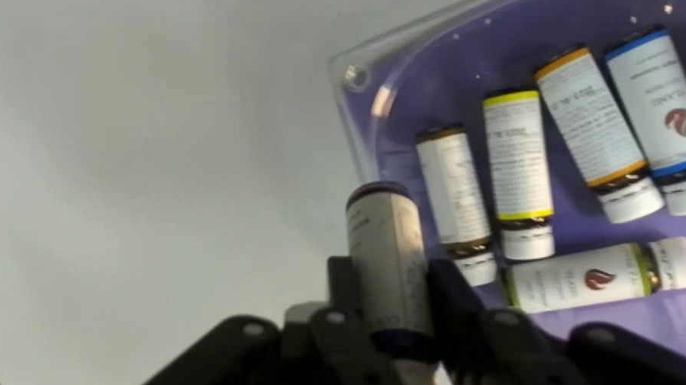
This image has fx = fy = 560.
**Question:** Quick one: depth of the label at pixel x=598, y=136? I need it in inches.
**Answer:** It's roughly 9.4 in from the lens.

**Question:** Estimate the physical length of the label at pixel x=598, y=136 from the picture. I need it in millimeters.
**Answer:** Estimated 56 mm.

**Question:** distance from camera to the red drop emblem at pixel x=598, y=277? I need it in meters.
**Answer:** 0.246 m from the camera.

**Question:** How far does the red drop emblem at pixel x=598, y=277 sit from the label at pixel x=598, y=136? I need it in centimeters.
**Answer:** About 6.1 cm apart.

